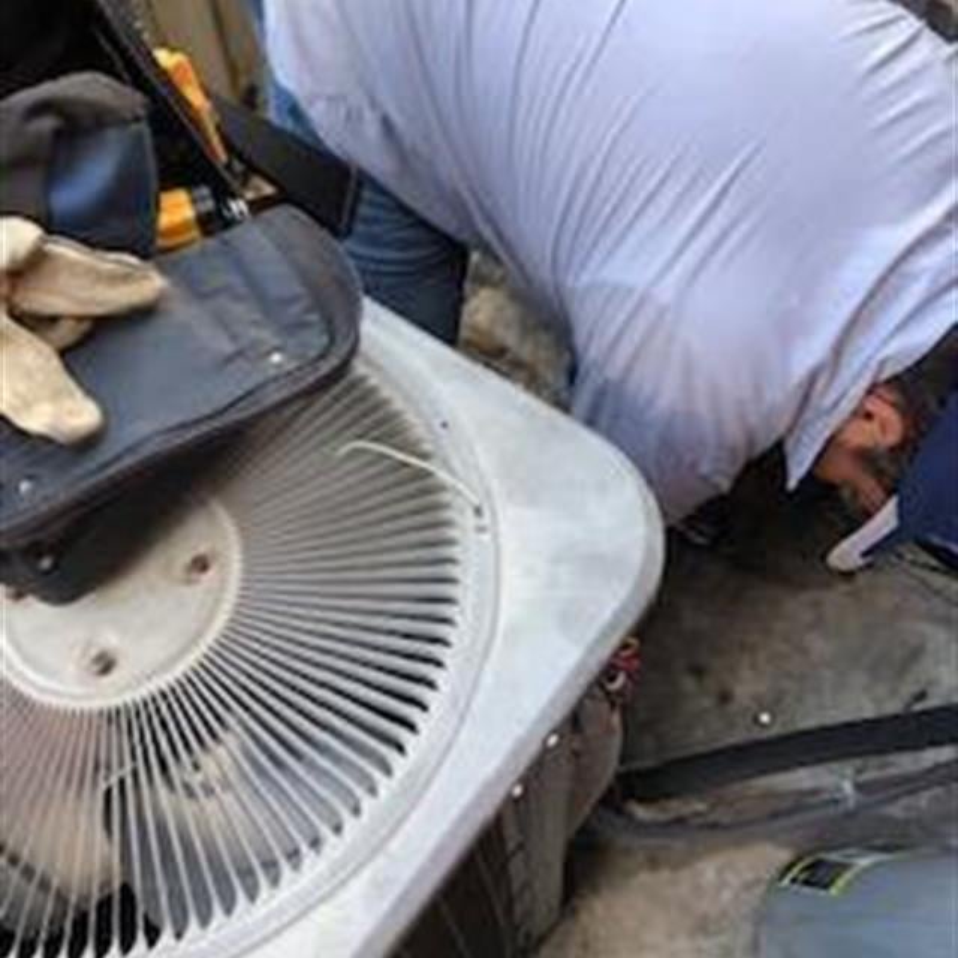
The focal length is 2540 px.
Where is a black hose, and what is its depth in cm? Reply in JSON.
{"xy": [792, 753], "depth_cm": 297.6}
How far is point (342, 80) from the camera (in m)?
2.758
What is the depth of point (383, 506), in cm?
231.0
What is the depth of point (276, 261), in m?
2.205
